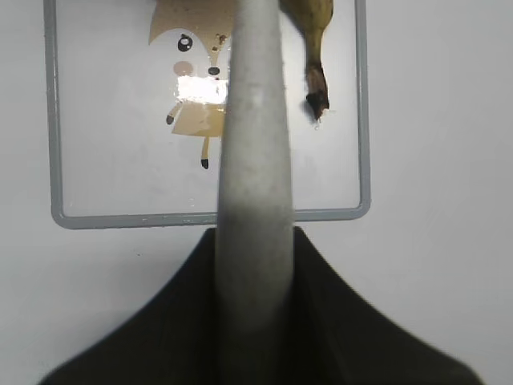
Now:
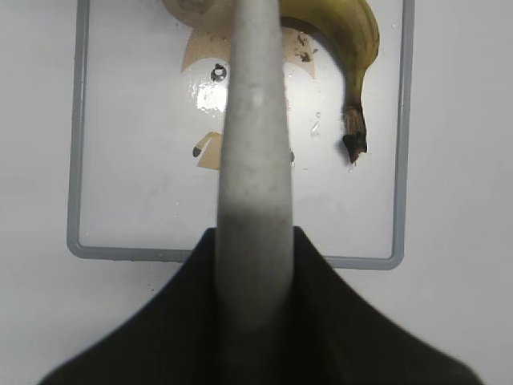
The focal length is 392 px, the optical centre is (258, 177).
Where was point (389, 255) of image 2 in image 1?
[357, 205]
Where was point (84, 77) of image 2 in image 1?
[55, 54]
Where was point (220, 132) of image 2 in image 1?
[189, 99]
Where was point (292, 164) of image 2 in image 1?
hidden
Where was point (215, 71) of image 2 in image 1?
[181, 41]
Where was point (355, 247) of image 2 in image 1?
[325, 199]
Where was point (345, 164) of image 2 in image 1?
[311, 121]
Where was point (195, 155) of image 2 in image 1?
[168, 122]
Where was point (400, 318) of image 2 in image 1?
[371, 262]
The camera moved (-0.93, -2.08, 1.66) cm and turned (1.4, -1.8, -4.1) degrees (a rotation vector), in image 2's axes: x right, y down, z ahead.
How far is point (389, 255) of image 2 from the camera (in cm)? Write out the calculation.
Match in image 1: (357, 205)
Lens distortion: small
With the camera's turn undone = (357, 205) rotated by (-1.4, 1.8, 4.1) degrees = (368, 222)
Shift in y = 222 - 255 = -33 px
Pixels from centre = 222 - 177 = 45 px
Depth = (focal length * move down - pixels from centre * move ahead) / shift = (392 * (-2.08) - 45 * 1.66) / (-33) = (-815.36 - 74.7) / (-33) = -890.06 / (-33) = 27.0 cm
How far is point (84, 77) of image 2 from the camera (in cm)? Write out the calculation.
Match in image 1: (55, 54)
Lens distortion: small
With the camera's turn undone = (55, 54) rotated by (-1.4, 1.8, 4.1) degrees = (81, 53)
Shift in y = 53 - 77 = -24 px
Pixels from centre = 53 - 177 = -124 px
Depth = (focal length * move down - pixels from centre * move ahead) / shift = (392 * (-2.08) - (-124) * 1.66) / (-24) = (-815.36 - (-205.84)) / (-24) = -609.52 / (-24) = 25.4 cm
